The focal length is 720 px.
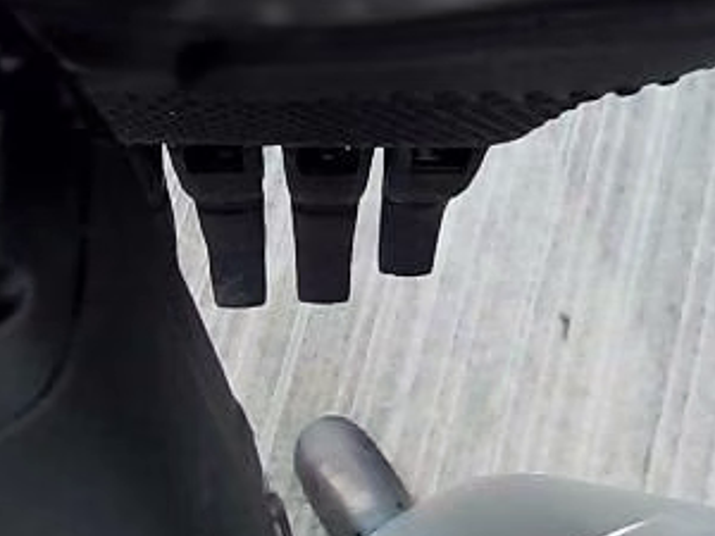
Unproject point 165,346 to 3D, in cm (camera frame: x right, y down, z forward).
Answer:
(-1.9, 0.8, 7.1)

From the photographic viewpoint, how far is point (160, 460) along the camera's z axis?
0.232ft

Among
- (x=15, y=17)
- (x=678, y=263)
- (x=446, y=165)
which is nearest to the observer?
(x=15, y=17)

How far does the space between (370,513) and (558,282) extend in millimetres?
254

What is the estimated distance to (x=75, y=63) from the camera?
0.194 feet

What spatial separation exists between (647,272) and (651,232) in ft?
0.117

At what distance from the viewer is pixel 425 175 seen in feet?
0.437

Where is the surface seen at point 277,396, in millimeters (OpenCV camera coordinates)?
(-78, 124, 697)

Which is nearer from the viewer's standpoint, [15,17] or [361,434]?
[15,17]

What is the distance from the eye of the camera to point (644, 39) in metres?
0.064

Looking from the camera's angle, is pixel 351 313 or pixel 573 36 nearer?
pixel 573 36

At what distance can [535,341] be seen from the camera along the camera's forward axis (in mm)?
638

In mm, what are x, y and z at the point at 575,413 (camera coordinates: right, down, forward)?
(182, 121, 621)

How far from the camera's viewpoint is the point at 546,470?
62.1 centimetres

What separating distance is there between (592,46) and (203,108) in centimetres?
3.7

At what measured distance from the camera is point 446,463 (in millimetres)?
641

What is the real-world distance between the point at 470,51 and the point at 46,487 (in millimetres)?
52

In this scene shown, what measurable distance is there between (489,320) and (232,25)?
2.002ft

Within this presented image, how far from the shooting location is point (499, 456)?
631mm

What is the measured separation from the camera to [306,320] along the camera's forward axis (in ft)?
2.296

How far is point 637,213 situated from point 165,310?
623 millimetres

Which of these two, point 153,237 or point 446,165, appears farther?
point 446,165

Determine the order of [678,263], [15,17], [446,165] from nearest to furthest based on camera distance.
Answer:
[15,17]
[446,165]
[678,263]
